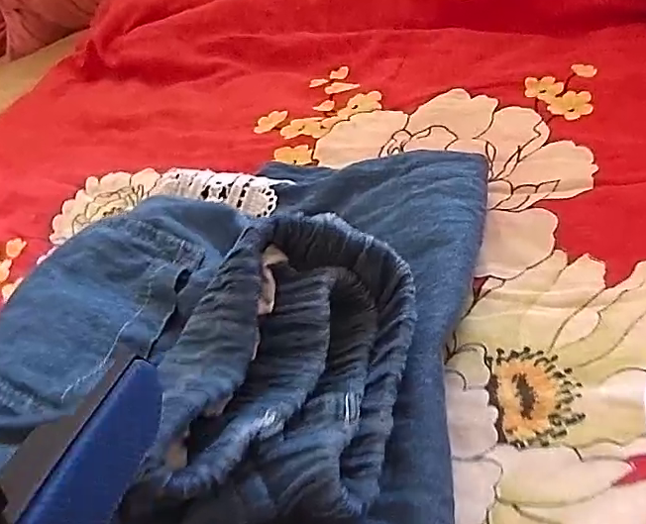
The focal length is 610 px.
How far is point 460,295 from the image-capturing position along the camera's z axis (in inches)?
8.38

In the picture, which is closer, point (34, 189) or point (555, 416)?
point (555, 416)

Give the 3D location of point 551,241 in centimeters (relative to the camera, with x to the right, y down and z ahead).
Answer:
(9.8, -0.8, 25.0)

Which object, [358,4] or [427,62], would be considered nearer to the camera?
[427,62]

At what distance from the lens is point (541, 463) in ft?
0.57

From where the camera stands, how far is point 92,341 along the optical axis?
21.2 centimetres

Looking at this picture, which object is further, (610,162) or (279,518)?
(610,162)

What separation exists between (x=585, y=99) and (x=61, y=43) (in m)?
0.72

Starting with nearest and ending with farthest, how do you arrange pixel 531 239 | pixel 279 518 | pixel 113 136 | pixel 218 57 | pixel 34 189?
pixel 279 518 < pixel 531 239 < pixel 34 189 < pixel 113 136 < pixel 218 57

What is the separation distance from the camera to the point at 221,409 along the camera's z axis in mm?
167

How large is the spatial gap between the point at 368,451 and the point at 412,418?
18 mm

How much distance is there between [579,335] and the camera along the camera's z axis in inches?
8.18

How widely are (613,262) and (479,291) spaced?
2.30 inches

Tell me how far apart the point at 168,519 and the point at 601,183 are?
0.23 metres

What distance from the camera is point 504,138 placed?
1.026ft

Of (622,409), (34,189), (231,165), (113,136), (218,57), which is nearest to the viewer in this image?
(622,409)

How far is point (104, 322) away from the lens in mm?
218

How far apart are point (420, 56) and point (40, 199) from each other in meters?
0.29

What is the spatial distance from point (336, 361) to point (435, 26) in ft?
1.10

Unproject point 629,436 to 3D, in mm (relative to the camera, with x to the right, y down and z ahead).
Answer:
(96, 59, 172)

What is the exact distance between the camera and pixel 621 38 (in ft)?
1.18

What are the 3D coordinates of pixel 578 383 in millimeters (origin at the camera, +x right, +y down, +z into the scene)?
(86, 44, 193)

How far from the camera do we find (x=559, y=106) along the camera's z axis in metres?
0.33
